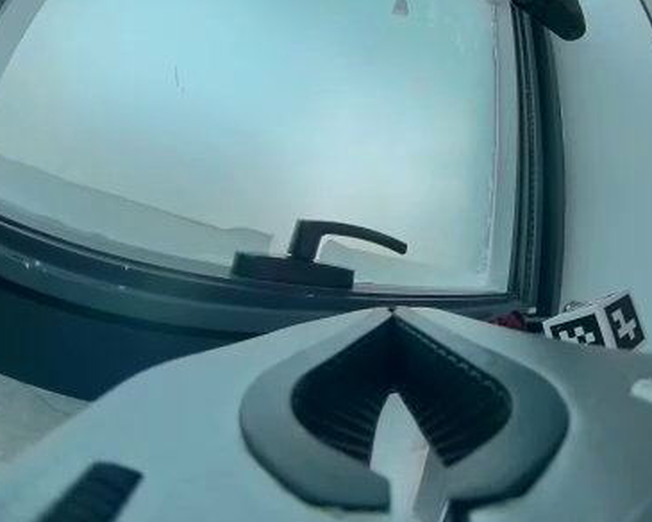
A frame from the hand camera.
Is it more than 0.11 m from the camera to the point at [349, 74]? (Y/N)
Y

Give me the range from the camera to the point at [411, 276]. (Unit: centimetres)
~37.4 cm

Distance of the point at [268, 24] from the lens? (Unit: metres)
~0.230 m

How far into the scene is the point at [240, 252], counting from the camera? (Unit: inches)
~9.4 in

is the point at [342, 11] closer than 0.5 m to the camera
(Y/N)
Y

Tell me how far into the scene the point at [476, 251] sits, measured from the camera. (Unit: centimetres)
~43.9 cm

